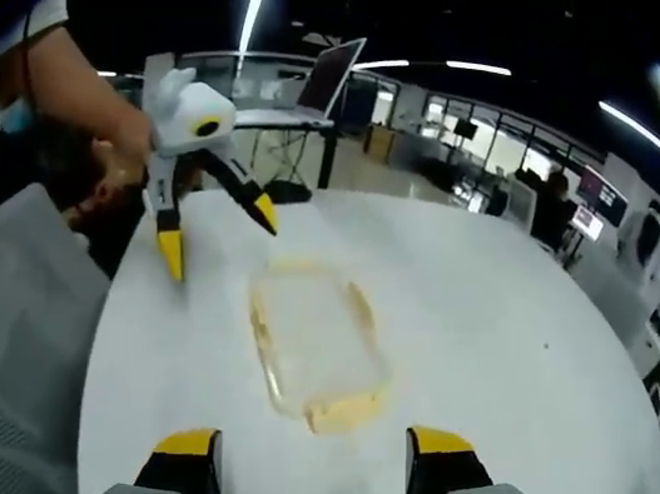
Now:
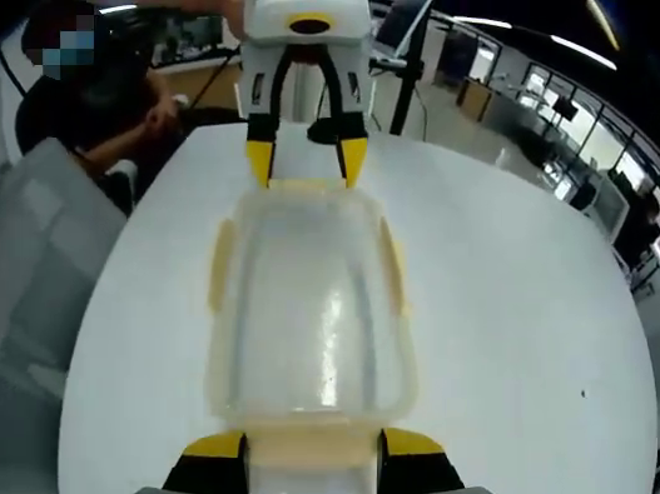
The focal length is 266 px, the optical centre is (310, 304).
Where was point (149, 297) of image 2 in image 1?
[161, 349]
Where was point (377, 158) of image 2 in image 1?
[323, 211]
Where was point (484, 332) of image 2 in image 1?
[451, 322]
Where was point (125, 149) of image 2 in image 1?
[77, 223]
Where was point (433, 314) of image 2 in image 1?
[410, 319]
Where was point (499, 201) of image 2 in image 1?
[428, 227]
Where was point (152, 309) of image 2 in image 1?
[168, 360]
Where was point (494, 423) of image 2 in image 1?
[487, 383]
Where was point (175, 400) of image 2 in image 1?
[222, 438]
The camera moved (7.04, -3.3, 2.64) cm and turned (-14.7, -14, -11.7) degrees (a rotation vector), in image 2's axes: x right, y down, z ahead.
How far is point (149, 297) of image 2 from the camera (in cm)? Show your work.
In image 1: (161, 349)
Lens distortion: too large to triangulate
Depth ≈ 21.7 cm
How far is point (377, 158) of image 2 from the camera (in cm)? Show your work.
In image 1: (323, 211)
Lens distortion: too large to triangulate
Depth ≈ 36.6 cm
